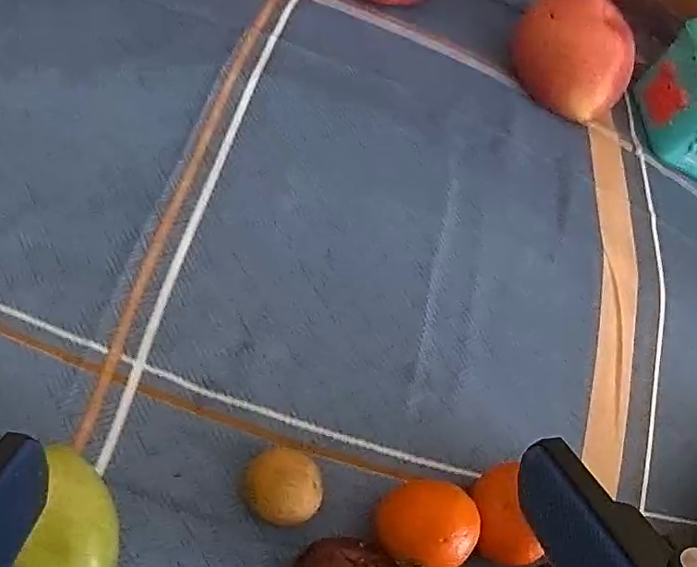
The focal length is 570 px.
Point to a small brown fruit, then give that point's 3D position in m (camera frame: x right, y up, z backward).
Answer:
(282,485), at (-0.019, -0.063, -0.167)

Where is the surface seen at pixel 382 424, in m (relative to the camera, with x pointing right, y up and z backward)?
(0.013, -0.052, -0.205)

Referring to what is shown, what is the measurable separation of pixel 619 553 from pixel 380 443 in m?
0.13

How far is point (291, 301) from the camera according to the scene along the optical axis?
21.2cm

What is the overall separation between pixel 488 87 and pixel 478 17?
0.07m

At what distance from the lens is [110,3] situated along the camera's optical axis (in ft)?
0.79

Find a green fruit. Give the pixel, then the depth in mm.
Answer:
[75, 536], 131 mm

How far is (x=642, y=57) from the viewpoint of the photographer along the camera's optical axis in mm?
352

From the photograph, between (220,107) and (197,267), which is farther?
(220,107)

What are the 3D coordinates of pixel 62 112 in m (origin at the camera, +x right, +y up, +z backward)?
(-0.119, 0.073, -0.210)

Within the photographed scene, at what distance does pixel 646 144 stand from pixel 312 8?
0.761ft

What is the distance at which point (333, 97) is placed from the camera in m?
0.26

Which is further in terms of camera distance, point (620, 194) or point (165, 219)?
point (620, 194)

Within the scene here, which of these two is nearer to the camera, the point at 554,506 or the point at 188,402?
the point at 554,506

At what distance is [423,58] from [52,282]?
0.711ft

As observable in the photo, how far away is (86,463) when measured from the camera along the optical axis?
15.0 cm

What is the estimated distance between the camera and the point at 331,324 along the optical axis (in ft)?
0.70

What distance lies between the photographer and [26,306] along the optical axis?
178 millimetres

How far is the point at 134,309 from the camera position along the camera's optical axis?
7.53 inches
